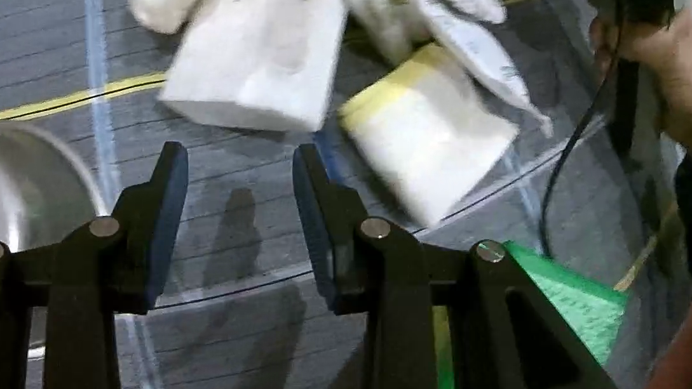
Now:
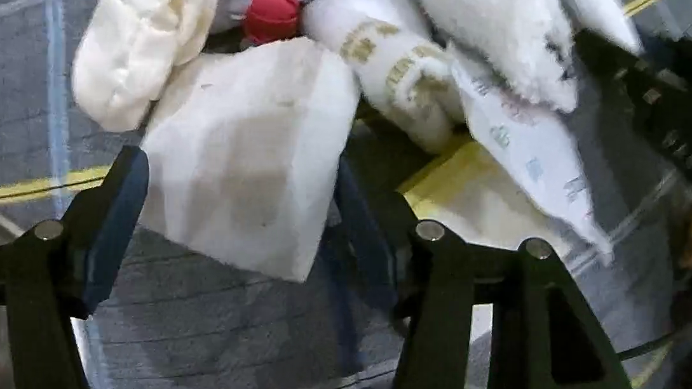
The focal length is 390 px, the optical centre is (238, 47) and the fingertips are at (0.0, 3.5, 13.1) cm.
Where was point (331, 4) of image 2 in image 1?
out of view
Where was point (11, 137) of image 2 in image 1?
[48, 62]
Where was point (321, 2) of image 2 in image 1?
out of view
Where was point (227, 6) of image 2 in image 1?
out of view
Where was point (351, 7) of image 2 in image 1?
out of view
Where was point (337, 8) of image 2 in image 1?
out of view
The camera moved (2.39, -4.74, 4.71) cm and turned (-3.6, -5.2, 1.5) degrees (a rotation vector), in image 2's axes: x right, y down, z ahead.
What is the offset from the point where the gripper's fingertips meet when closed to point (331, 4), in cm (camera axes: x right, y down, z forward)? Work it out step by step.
Same point in image 1: out of view, so can't triangulate
Estimated depth ≈ 14.4 cm
Right of the camera = (x - centre x) * depth / focal length = (331 - 238) * 14.4 / 390 = 3.4 cm
Down from the camera = (y - centre y) * depth / focal length = (4 - 47) * 14.4 / 390 = -1.6 cm
From the fingertips = (right, down, depth) - fingertips = (3.4, -1.6, 14.4) - (0.0, 3.5, 13.1) = (3.4, -5.1, 1.3) cm
Would closing now pinch that exact spot? no
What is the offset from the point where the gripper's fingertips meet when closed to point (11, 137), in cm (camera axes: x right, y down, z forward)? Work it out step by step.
Same point in image 1: (48, 62)
Lens distortion: too large to triangulate
Estimated depth ≈ 16.7 cm
Right of the camera ≈ -11.3 cm
Down from the camera ≈ 4.5 cm
From the fingertips = (right, down, depth) - fingertips = (-11.3, 4.5, 16.7) - (0.0, 3.5, 13.1) = (-11.3, 1.0, 3.6) cm
Would closing now pinch that exact spot? no
